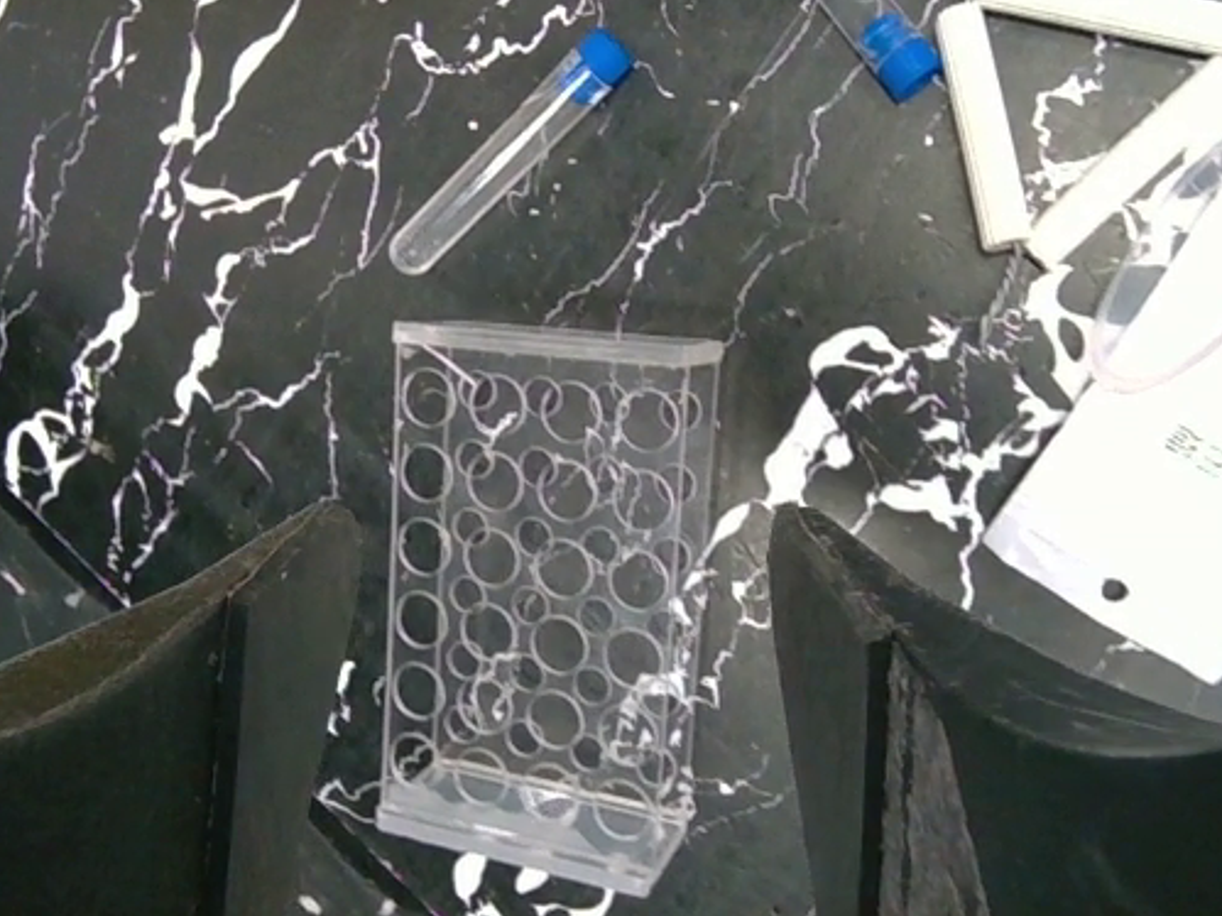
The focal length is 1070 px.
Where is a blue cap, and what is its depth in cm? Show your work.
Location: (902, 55)
Edges: (868, 28), (925, 85)
Apparent size = sqrt((925 - 868)^2 + (85 - 28)^2) = 81 px
Real size ≈ 1.8 cm
Distance from the camera = focal length * real size / apparent size = 1070 * 1.8 / 81 = 23.8 cm
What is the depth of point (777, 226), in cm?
26.2
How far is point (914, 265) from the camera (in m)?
0.252
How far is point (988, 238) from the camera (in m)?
0.232
